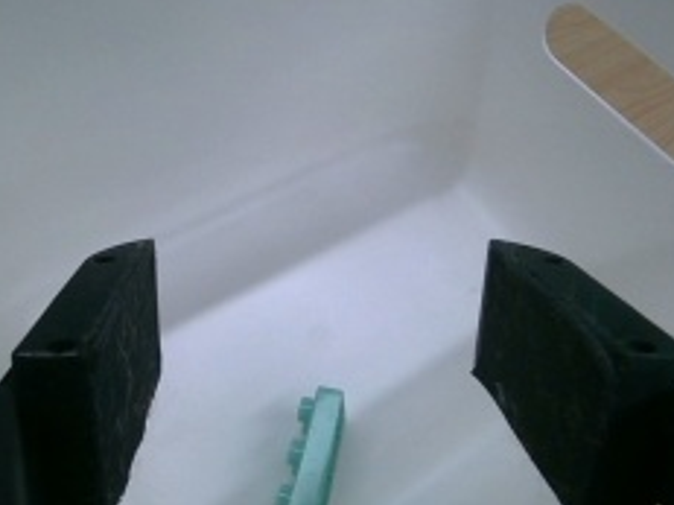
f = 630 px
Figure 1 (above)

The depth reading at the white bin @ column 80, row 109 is 0.202m.
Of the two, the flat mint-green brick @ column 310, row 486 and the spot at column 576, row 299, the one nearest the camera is the spot at column 576, row 299.
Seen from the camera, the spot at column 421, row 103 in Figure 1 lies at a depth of 0.325m.
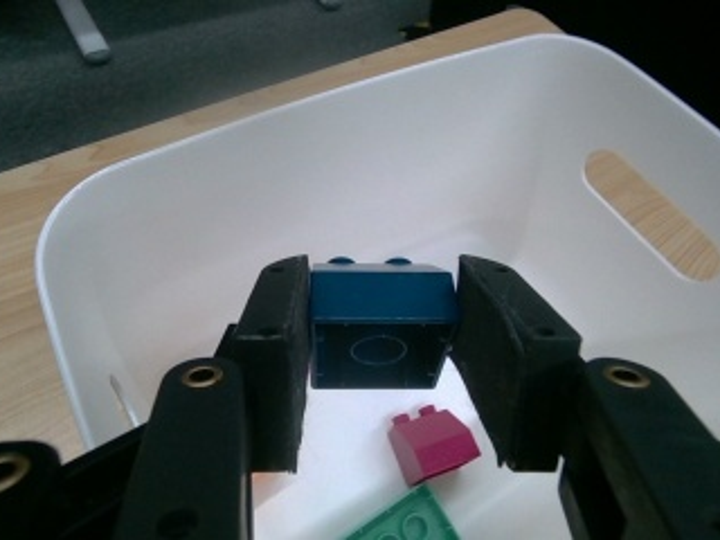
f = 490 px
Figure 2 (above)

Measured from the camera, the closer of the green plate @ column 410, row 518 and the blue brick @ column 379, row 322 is the blue brick.
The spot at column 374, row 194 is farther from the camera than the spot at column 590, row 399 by 0.195m.
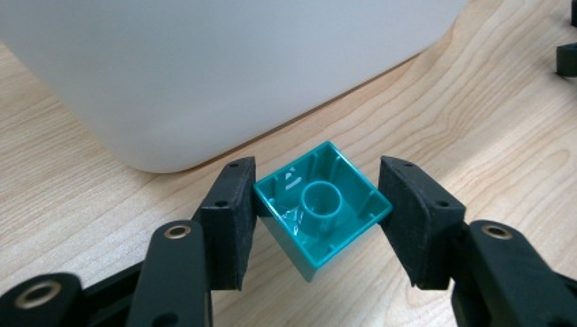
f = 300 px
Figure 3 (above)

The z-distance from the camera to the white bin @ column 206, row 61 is 0.099m.
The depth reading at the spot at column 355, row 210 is 0.099m.
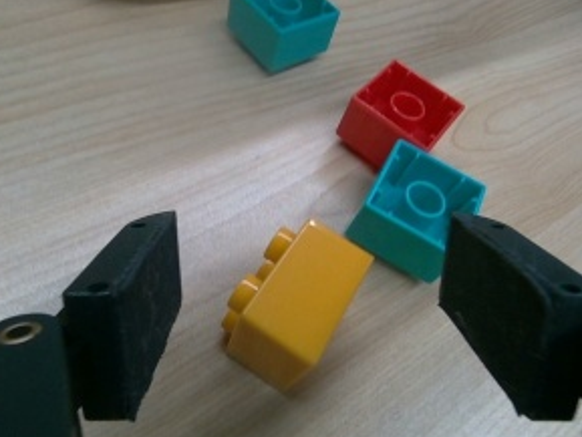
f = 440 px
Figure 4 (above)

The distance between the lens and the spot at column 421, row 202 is 0.141m.
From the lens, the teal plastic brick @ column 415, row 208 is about 0.132m away.
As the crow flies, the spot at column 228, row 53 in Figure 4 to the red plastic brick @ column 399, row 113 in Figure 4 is 0.076m.
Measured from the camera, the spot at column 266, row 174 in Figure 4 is 0.152m away.
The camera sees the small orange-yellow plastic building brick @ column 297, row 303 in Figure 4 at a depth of 0.098m.
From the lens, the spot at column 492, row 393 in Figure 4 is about 0.131m away.
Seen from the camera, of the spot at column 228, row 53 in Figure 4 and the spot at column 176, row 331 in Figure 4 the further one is the spot at column 228, row 53 in Figure 4.
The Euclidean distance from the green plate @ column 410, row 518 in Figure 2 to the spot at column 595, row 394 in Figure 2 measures 0.201m.
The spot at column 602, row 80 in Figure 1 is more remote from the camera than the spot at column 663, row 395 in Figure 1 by 0.345m.
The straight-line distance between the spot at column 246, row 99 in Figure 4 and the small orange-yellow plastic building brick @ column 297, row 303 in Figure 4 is 0.098m.
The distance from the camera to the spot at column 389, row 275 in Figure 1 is 0.303m.
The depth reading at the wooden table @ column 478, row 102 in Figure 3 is 0.206m.
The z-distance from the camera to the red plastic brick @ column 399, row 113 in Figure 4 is 0.152m.
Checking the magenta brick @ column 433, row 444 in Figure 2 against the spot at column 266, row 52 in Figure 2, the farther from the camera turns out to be the spot at column 266, row 52 in Figure 2.
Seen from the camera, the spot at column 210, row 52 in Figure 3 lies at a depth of 0.096m.
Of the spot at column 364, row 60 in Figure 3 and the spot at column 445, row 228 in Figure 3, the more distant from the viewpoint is the spot at column 364, row 60 in Figure 3.
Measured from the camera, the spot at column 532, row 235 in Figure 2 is 0.320m away.
